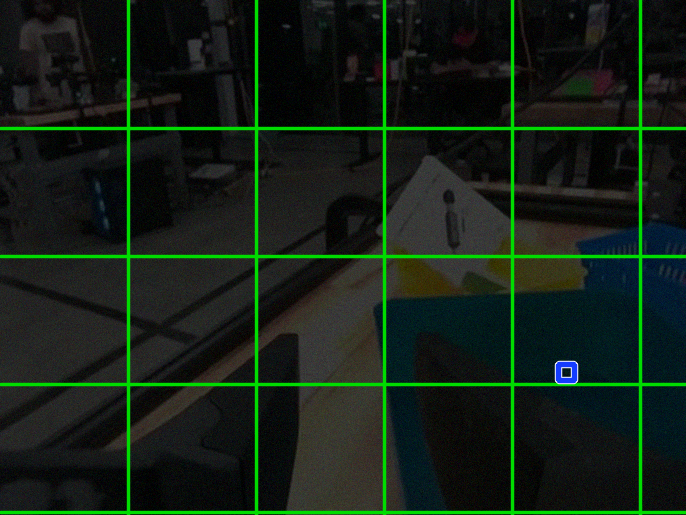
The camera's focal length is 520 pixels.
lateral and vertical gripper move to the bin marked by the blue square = Right: 18.0 cm; down: 15.4 cm
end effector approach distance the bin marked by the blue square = 24.3 cm
